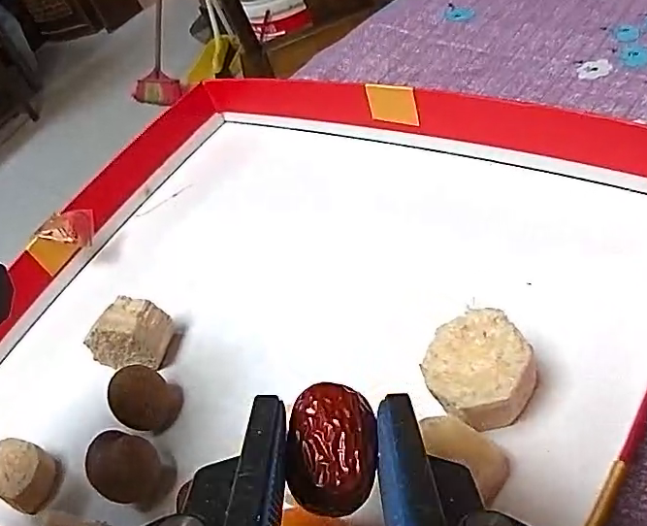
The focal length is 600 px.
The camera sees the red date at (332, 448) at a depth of 110 mm.
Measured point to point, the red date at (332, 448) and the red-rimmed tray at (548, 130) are 152 mm apart.
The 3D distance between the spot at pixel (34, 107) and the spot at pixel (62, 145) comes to 802 mm.
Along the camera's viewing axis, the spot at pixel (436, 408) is 168 mm out.
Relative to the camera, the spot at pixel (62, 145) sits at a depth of 2429 mm.
